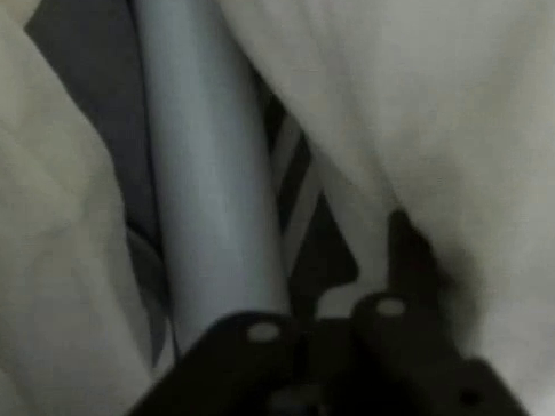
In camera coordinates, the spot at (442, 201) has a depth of 14 centimeters.
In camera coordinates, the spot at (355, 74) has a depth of 15 centimeters.
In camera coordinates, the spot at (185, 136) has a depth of 20 centimeters.
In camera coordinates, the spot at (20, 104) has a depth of 15 centimeters.
